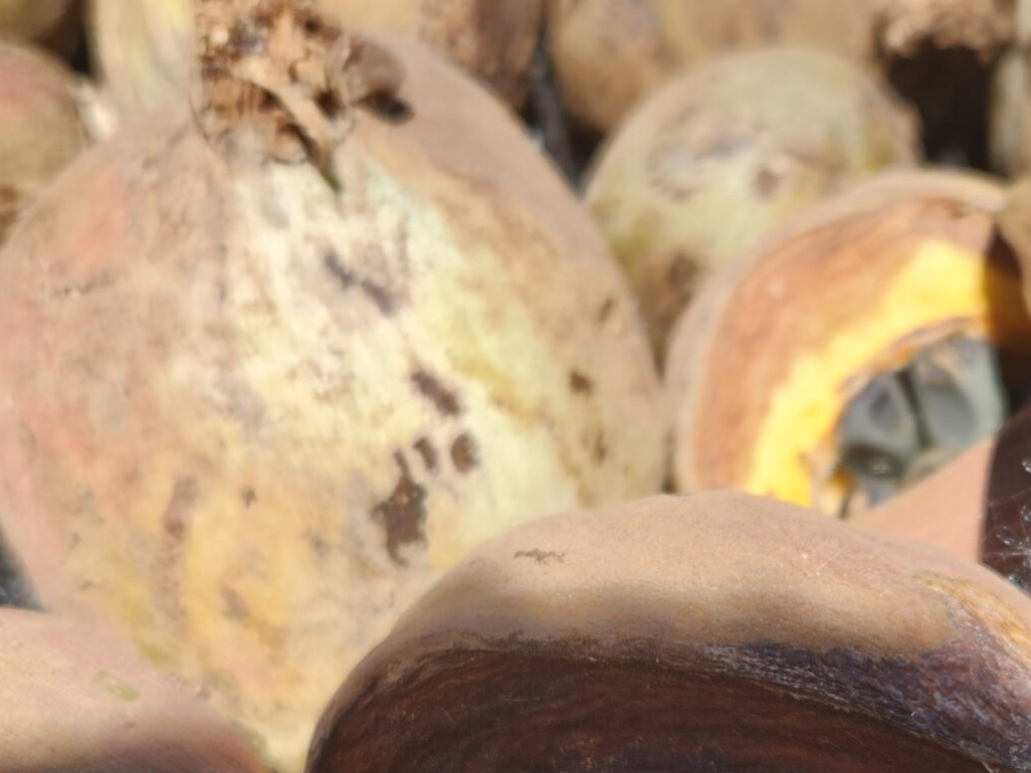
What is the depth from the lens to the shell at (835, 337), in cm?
25.2
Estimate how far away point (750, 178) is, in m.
0.267
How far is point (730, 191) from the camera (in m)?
0.267
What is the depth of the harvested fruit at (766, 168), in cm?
29.5
